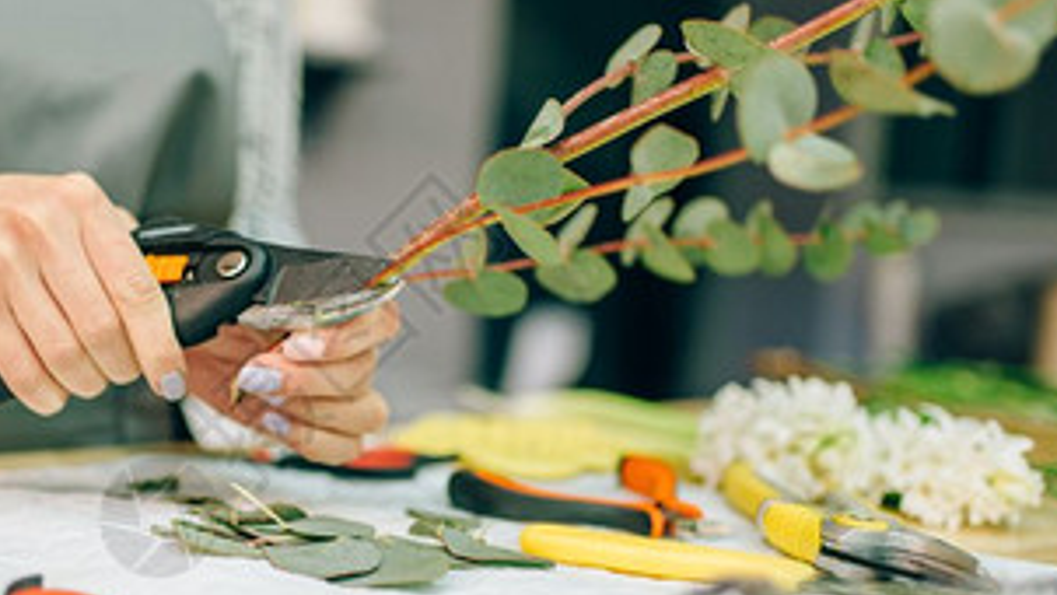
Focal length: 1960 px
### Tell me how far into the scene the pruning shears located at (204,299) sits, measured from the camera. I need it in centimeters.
approximately 75.6 centimeters

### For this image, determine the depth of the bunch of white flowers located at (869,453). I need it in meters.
approximately 0.856 meters

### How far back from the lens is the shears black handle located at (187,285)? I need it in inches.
approximately 30.1 inches

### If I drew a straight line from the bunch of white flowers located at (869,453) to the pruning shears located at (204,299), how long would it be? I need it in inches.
approximately 12.2 inches

